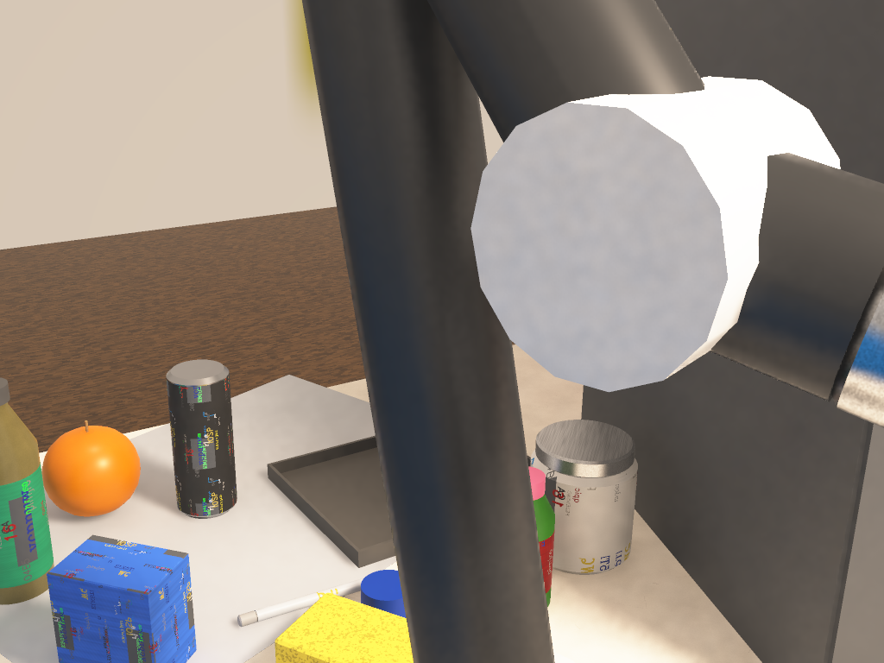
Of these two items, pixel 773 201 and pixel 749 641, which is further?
pixel 749 641

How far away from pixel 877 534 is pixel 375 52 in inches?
17.26

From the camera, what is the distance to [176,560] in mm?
700

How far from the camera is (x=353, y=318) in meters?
4.176

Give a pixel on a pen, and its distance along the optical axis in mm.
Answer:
(296, 603), 780 mm

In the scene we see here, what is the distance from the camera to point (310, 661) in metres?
0.688

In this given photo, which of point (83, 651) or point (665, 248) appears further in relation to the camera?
point (83, 651)

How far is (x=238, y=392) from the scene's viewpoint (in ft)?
11.369

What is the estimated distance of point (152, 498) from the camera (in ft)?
3.090

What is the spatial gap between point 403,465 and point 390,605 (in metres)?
0.346

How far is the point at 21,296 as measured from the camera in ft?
14.404

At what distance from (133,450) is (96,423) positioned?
2.459 m

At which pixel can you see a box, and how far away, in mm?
(123, 603), 673 mm

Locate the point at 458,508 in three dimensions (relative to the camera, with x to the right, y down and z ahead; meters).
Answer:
(0.007, 0.076, 0.442)

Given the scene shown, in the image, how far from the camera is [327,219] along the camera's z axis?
572.4cm

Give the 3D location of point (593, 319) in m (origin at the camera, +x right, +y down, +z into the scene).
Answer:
(0.046, -0.004, 0.310)

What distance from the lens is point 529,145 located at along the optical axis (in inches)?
12.12

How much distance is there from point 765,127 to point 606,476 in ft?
1.707

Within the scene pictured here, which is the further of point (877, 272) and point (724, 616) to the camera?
point (724, 616)
